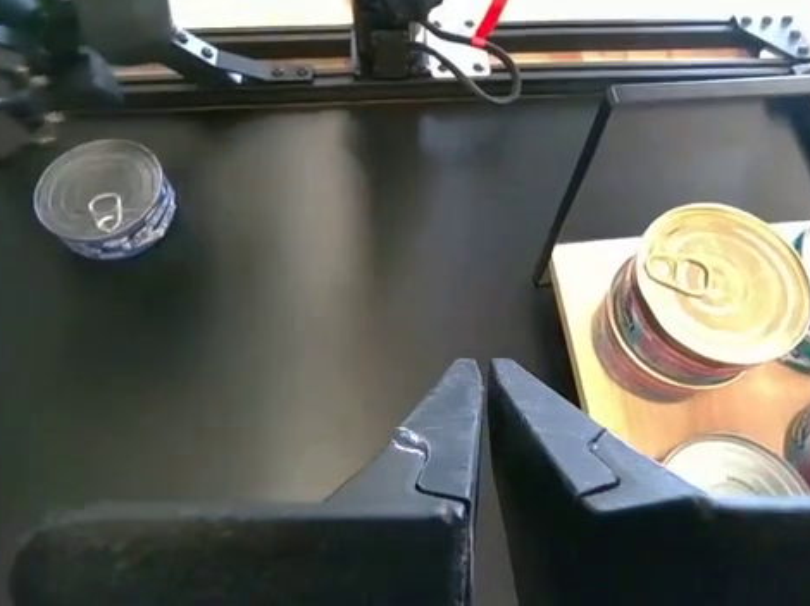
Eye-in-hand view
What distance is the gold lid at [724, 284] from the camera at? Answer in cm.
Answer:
27.4 cm or so.
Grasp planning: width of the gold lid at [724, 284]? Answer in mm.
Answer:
Just about 86 mm.
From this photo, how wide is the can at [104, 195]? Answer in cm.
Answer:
Probably around 8.2 cm.
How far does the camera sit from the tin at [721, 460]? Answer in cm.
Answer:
27.2 cm, roughly.
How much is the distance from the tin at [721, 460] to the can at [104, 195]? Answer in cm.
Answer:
Somewhere around 41.9 cm.
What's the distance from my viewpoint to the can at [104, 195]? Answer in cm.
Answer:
About 39.2 cm from the camera.
